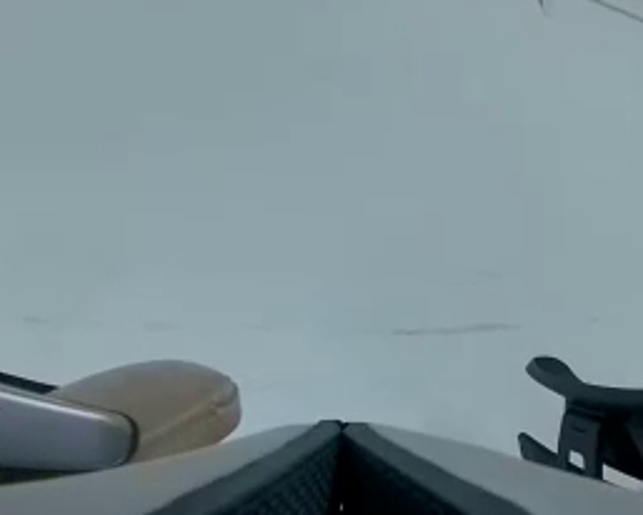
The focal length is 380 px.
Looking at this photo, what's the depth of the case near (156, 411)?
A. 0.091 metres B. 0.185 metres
B
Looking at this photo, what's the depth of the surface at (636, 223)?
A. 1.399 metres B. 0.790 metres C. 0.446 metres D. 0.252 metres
B
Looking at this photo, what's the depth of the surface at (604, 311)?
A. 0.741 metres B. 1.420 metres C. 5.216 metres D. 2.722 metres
A
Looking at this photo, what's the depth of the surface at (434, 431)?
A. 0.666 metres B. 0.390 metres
A
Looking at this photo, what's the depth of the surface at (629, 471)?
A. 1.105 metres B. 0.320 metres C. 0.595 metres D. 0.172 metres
B
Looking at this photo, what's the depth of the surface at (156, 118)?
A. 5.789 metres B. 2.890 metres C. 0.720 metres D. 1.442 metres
C
